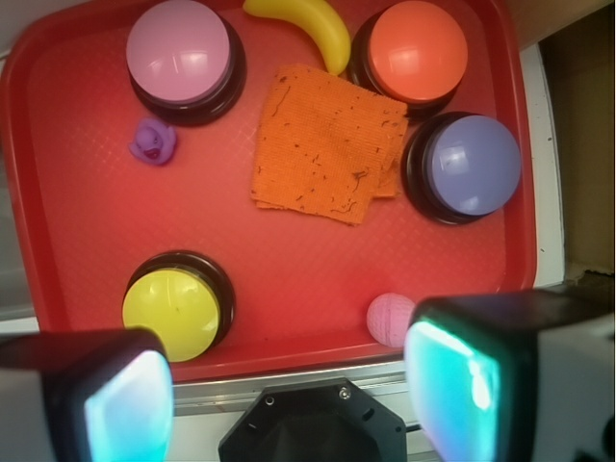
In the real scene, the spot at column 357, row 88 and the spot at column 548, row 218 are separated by 201 mm, point to point.
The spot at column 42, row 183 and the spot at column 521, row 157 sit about 381 mm from each other.
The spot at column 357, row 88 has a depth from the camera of 214 mm.
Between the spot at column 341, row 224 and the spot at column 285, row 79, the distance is 115 mm.
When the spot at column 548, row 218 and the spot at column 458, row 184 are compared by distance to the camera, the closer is the spot at column 458, row 184.
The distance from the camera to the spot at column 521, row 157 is 234 mm.
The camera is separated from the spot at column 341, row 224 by 253 mm.
